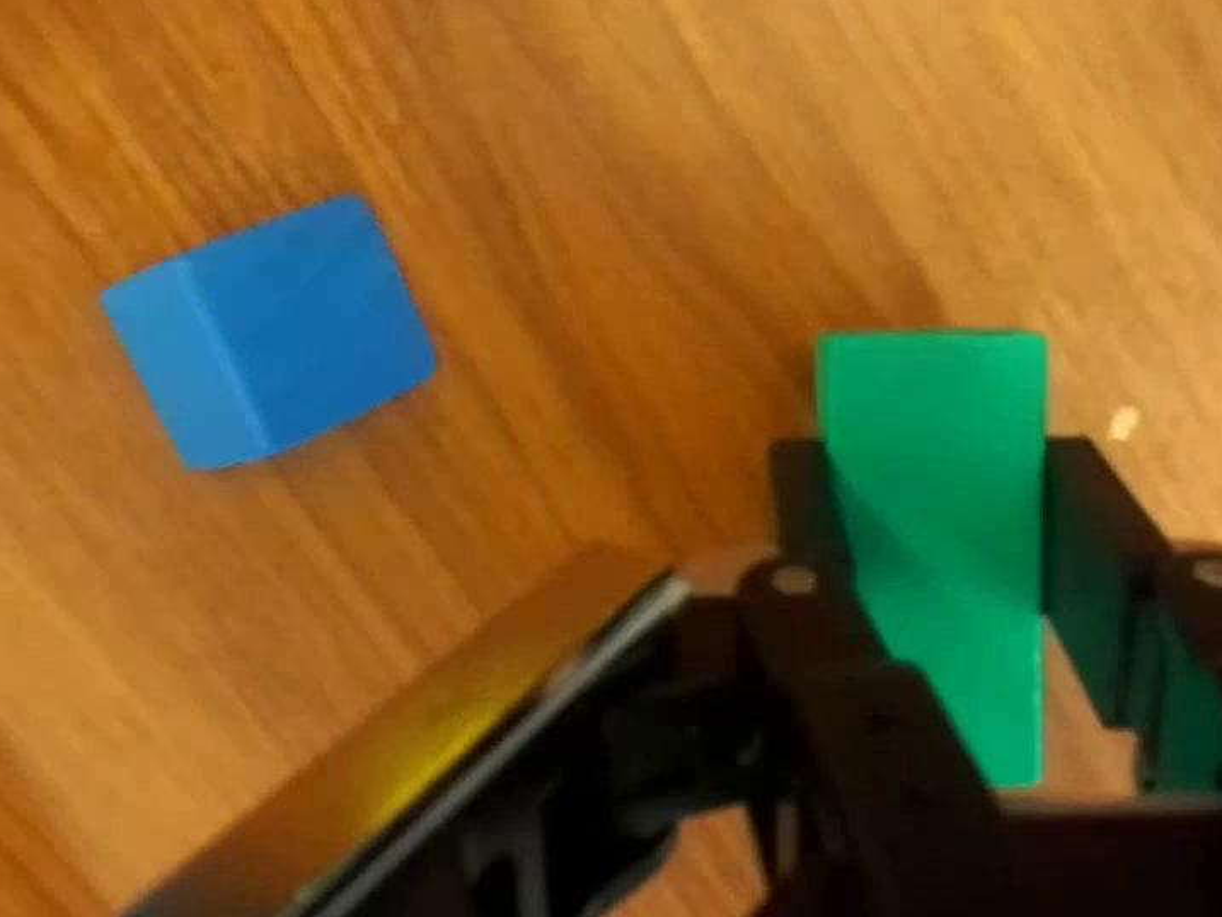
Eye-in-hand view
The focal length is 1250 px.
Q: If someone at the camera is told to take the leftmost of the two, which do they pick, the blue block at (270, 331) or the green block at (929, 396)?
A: the blue block
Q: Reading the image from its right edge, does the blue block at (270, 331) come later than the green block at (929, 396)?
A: yes
